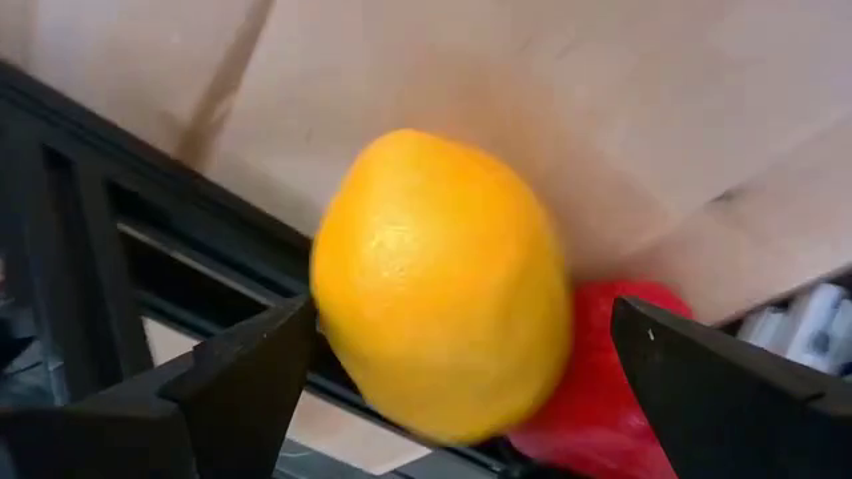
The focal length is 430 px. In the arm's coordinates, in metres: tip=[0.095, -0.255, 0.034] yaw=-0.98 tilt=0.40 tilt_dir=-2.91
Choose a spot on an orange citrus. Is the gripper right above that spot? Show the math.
Orange citrus: pixel (439, 288)
Where the gripper would land: (468, 318)
Offset right in the picture ≈ -0.006 m
Offset up in the picture ≈ 0.014 m
Picture right, in the arm's axes = (cos(yaw), sin(yaw)) = (cos(-0.98), sin(-0.98)) = (0.557, -0.830)
Picture up, in the arm's axes = (-sin(yaw), cos(yaw)) = (0.830, 0.557)
Move = offset right × picture right + offset up × picture up = -0.006 × (0.557, -0.830) + 0.014 × (0.830, 0.557) = (0.008, 0.013) m
Goal = tip + move = (0.095, -0.255) + (0.008, 0.013) = (0.103, -0.242) m
Length of the move = √(0.008² + 0.013²) = 0.015 m
Lined up (within 0.02 m)? 0.015 < 0.02, so yes
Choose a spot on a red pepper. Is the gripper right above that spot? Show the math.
Red pepper: pixel (601, 391)
Where the gripper would land: (468, 318)
Offset right in the picture ≈ 0.041 m
Offset up in the picture ≈ -0.031 m
Picture right, in the arm's axes = (cos(yaw), sin(yaw)) = (cos(-0.98), sin(-0.98)) = (0.557, -0.830)
Picture up, in the arm's axes = (-sin(yaw), cos(yaw)) = (0.830, 0.557)
Move = offset right × picture right + offset up × picture up = 0.041 × (0.557, -0.830) + (-0.031) × (0.830, 0.557) = (-0.003, -0.051) m
Goal = tip + move = (0.095, -0.255) + (-0.003, -0.051) = (0.092, -0.306) m
Length of the move = √((-0.003)² + (-0.051)²) = 0.051 m
Lined up (within 0.02 m)? 0.051 ≥ 0.02, so no
